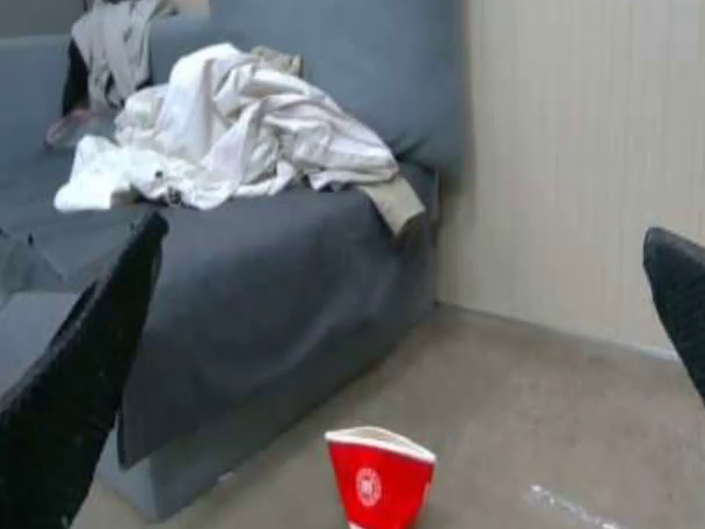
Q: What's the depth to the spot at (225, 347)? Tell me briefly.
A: Somewhere near 792 mm.
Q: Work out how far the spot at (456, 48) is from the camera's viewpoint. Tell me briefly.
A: Its depth is about 1112 mm.
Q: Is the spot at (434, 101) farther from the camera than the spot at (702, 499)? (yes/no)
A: Yes
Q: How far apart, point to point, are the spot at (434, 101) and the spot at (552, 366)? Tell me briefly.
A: Close to 444 mm.
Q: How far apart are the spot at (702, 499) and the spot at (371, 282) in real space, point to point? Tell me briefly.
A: 548 mm
